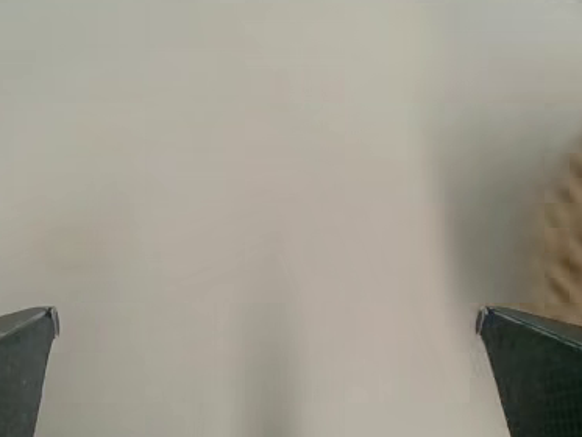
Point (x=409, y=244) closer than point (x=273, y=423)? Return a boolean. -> false
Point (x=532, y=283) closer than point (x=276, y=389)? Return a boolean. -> false
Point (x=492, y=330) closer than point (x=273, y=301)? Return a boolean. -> true
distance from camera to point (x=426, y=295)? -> That's 21.1 centimetres.
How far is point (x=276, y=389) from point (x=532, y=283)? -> Just about 10.3 centimetres.
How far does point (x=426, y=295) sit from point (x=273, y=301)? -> About 5.3 centimetres apart.
